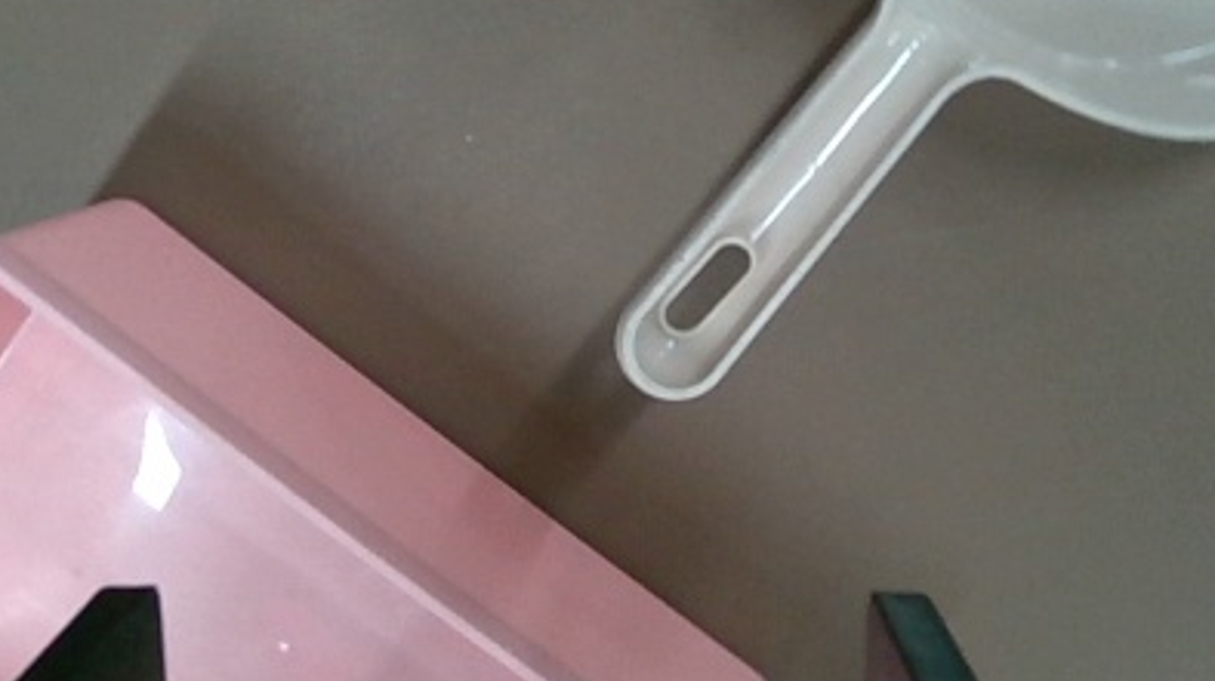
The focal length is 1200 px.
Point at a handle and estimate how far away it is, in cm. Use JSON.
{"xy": [803, 186], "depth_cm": 32.5}
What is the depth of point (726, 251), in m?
0.358
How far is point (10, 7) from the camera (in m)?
0.394
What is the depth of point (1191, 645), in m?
0.430
